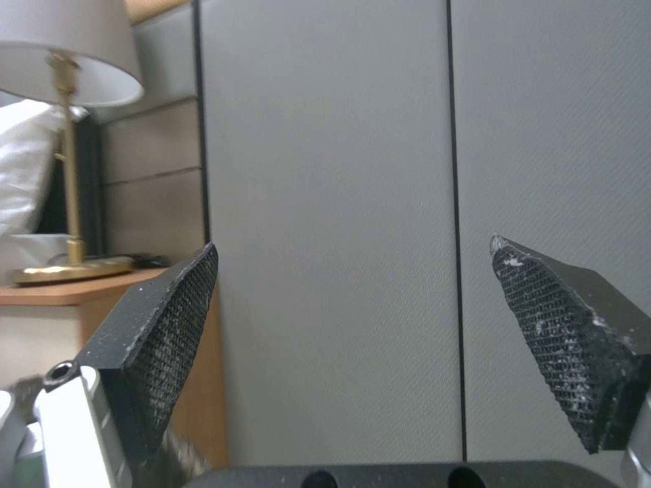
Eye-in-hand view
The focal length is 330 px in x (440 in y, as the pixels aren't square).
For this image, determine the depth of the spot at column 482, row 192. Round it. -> Estimated at 18 inches.
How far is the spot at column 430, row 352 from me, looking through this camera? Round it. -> Estimated at 20 inches.
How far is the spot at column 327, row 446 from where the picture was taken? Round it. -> It's about 26 inches away.
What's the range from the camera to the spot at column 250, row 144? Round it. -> 23 inches or so.
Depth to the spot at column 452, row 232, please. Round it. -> It's 18 inches away.
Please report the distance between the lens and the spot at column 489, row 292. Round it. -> Somewhere near 18 inches.
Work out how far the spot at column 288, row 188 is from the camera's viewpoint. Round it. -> About 22 inches.
